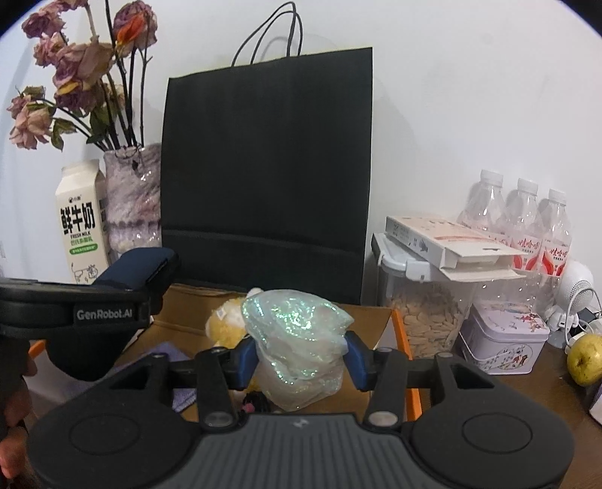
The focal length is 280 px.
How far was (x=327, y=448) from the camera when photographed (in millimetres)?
47

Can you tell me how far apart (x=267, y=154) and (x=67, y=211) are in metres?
0.302

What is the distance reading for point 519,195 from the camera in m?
0.289

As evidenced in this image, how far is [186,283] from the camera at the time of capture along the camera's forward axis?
0.336 m

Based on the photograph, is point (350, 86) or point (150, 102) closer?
point (350, 86)

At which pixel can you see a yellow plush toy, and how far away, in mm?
(225, 323), 200 mm

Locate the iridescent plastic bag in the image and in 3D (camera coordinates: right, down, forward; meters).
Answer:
[297,338], at (-0.002, 0.029, 0.118)

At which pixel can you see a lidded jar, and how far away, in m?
(421, 301), 0.273 m

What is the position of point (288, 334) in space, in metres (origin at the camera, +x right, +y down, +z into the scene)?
(-0.006, 0.027, 0.119)

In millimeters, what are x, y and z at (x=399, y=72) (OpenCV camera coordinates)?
(127, -261, 283)

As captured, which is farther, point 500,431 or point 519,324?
point 519,324

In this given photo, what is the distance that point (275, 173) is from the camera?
0.870 feet

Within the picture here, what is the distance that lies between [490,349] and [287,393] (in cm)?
25.5

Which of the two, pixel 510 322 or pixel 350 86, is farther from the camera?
pixel 510 322

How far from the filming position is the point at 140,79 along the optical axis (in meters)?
0.340

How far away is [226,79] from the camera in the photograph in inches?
9.63

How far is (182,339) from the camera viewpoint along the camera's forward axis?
319 millimetres

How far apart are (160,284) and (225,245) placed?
0.395 feet

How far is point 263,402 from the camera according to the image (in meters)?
0.177

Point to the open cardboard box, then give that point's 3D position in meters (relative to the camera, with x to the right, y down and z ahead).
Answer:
(380,320), at (0.080, 0.050, 0.276)

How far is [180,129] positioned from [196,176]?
63 millimetres
